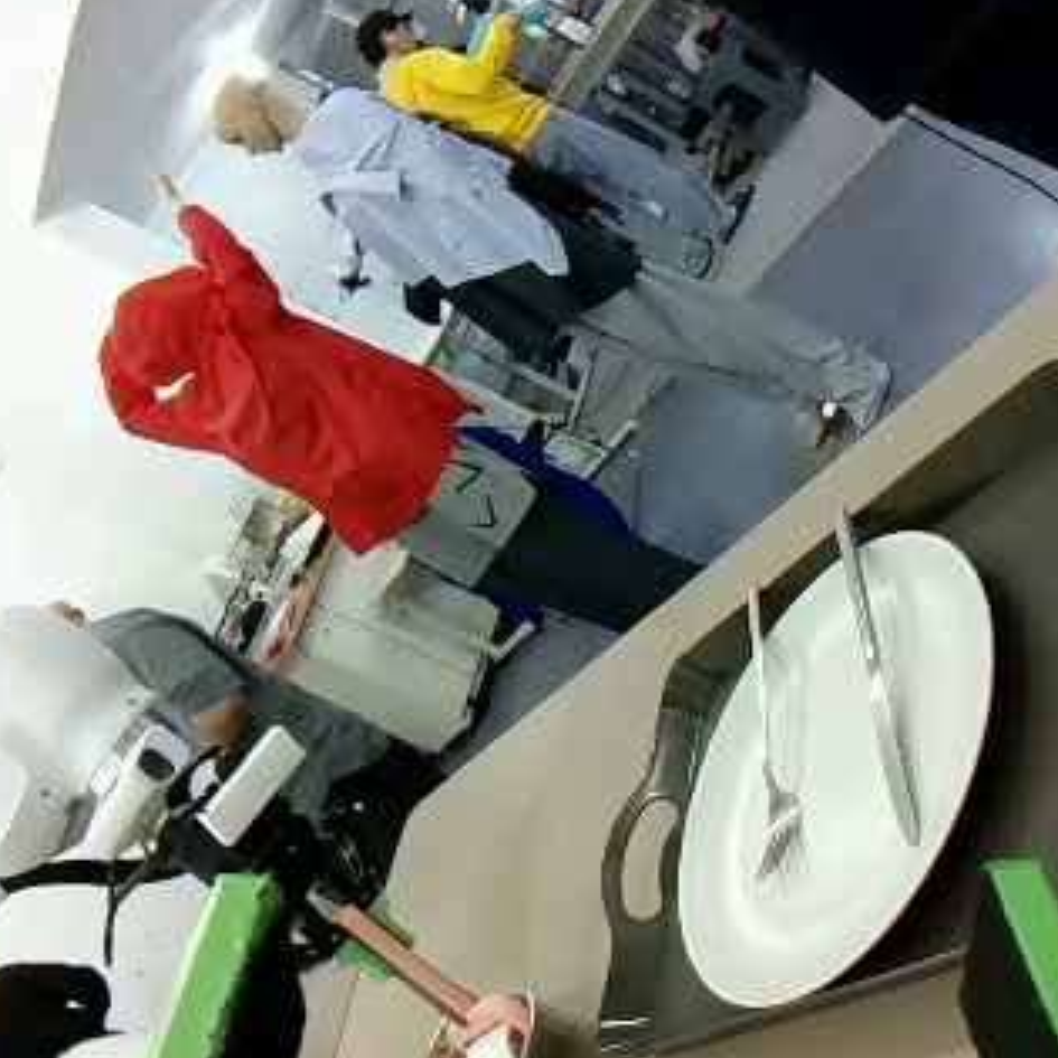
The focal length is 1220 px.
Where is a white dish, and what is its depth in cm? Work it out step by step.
Location: (764, 938)
Endpoints: (723, 998), (949, 545)
Apparent span = √((949 - 723)² + (998 - 545)²) = 506 px
Actual span ≈ 25.4 cm
Distance from the camera = focal length × actual span / apparent span = 1220 × 25.4 / 506 = 61.2 cm
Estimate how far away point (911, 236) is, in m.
3.074
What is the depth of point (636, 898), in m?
0.779
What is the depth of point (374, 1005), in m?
1.193
